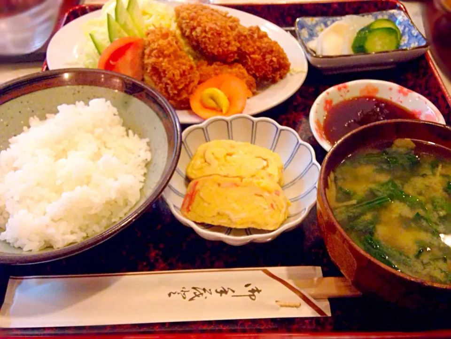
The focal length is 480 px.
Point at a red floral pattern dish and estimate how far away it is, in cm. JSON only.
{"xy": [369, 91], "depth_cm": 34.9}
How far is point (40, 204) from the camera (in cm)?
27.4
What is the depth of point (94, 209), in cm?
26.9
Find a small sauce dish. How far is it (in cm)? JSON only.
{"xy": [365, 108], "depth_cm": 34.3}
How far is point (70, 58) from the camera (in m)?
0.384
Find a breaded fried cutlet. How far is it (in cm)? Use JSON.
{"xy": [169, 67], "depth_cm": 34.2}
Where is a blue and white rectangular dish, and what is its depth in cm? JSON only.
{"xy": [362, 60], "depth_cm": 36.2}
